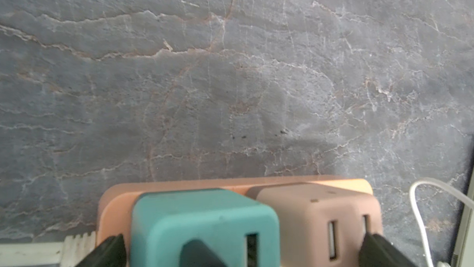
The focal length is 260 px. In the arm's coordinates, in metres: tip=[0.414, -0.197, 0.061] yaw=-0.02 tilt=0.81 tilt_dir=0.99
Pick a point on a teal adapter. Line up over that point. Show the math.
Teal adapter: at (168, 226)
Spot straight below the gripper: (240, 246)
Error right in the image ≈ -0.030 m
Error up in the image ≈ 0.012 m
Image right, in the arm's axes = (cos(yaw), sin(yaw)) = (cos(-0.02), sin(-0.02)) = (1.000, -0.020)
Image up, in the arm's axes = (-sin(yaw), cos(yaw)) = (0.020, 1.000)
Move = error right × image right + error up × image up = -0.030 × (1.000, -0.020) + 0.012 × (0.020, 1.000) = (-0.030, 0.013) m
Goal = tip + move = (0.414, -0.197) + (-0.030, 0.013) = (0.384, -0.184) m
Distance to move = √((-0.030)² + 0.013²) = 0.033 m
Lined up before the move (within 0.02 m)? 0.033 ≥ 0.02, so no
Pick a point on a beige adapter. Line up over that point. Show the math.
Beige adapter: at (310, 226)
Spot straight below the gripper: (240, 246)
Error right in the image ≈ 0.018 m
Error up in the image ≈ 0.007 m
Image right, in the arm's axes = (cos(yaw), sin(yaw)) = (cos(-0.02), sin(-0.02)) = (1.000, -0.020)
Image up, in the arm's axes = (-sin(yaw), cos(yaw)) = (0.020, 1.000)
Move = error right × image right + error up × image up = 0.018 × (1.000, -0.020) + 0.007 × (0.020, 1.000) = (0.018, 0.007) m
Goal = tip + move = (0.414, -0.197) + (0.018, 0.007) = (0.432, -0.190) m
Distance to move = √(0.018² + 0.007²) = 0.019 m
Lined up before the move (within 0.02 m)? 0.019 < 0.02, so yes
